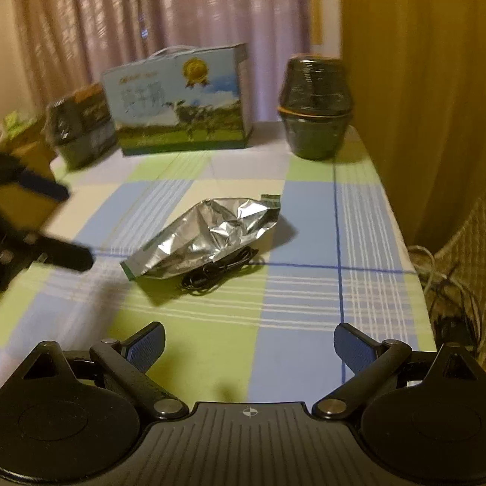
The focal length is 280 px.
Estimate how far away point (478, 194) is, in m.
0.62
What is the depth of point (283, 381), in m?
0.21
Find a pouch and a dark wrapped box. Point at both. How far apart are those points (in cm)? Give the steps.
Pouch: pixel (205, 237), depth ≈ 28.6 cm
Dark wrapped box: pixel (80, 129), depth ≈ 47.5 cm
Difference in the image plane ≈ 41.1 cm
Depth difference = 47.5 − 28.6 = 18.9 cm
Straight-line distance = √(difference in the image plane² + depth difference²) = √(41.1² + 18.9²) = 45.2 cm
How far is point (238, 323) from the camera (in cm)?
25.3
